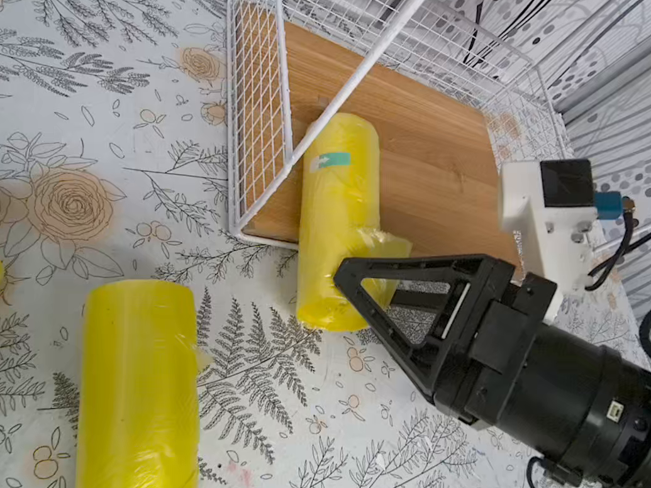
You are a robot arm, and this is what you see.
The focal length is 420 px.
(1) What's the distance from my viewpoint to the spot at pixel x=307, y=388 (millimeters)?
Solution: 267 millimeters.
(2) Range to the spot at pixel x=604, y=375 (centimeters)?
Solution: 18.4 centimeters.
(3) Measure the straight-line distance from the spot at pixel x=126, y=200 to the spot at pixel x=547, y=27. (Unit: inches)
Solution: 21.8 inches.
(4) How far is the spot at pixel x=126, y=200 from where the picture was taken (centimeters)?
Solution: 25.2 centimeters.
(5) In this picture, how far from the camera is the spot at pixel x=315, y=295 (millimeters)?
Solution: 245 millimeters.
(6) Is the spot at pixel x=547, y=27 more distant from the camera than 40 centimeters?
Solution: Yes.
